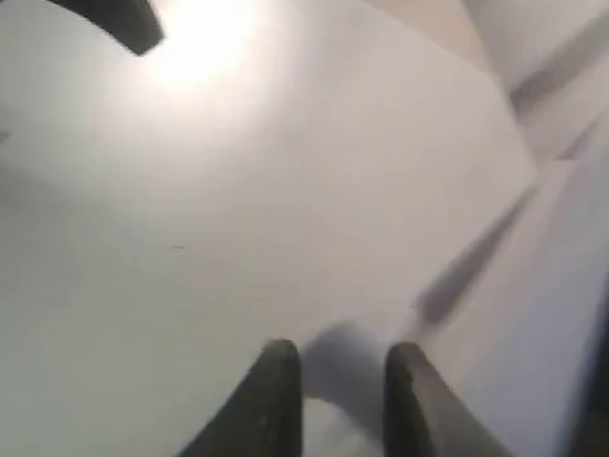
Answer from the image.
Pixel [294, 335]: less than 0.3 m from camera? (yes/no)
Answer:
no
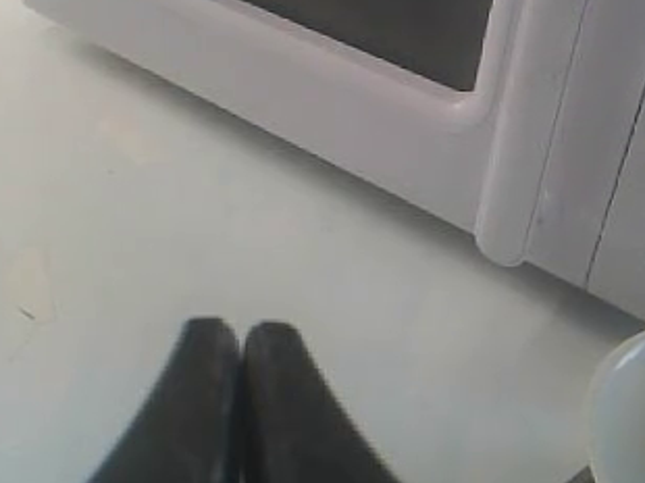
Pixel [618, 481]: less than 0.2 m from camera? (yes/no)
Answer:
no
